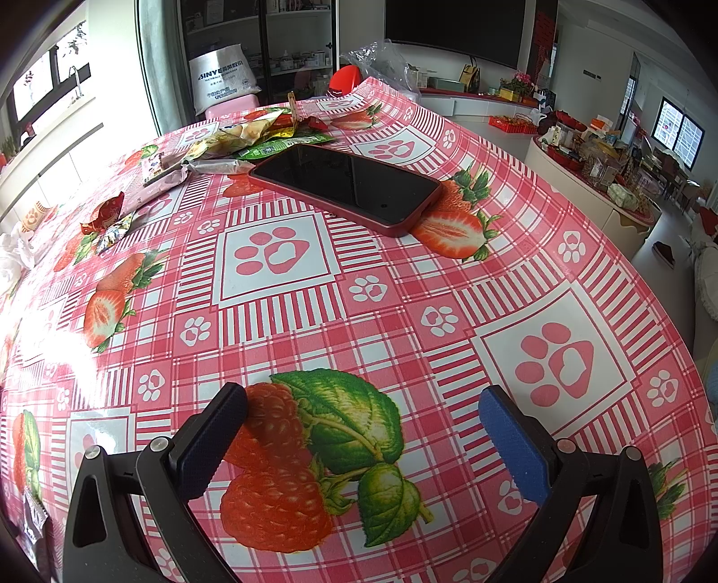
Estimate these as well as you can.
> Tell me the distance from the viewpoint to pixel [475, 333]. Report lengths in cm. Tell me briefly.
Pixel [475, 333] lies at roughly 12.5 centimeters from the camera.
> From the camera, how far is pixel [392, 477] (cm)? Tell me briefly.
From the viewpoint of this photo, pixel [392, 477] is 8.8 centimeters away.
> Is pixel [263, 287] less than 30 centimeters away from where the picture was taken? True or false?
True.
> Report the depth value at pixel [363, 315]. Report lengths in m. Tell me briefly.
In camera coordinates, pixel [363, 315] has a depth of 0.132 meters.
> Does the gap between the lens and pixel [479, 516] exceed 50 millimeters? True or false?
True.
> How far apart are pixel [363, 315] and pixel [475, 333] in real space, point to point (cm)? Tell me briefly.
The estimated distance from pixel [475, 333] to pixel [363, 315] is 5.5 centimeters.
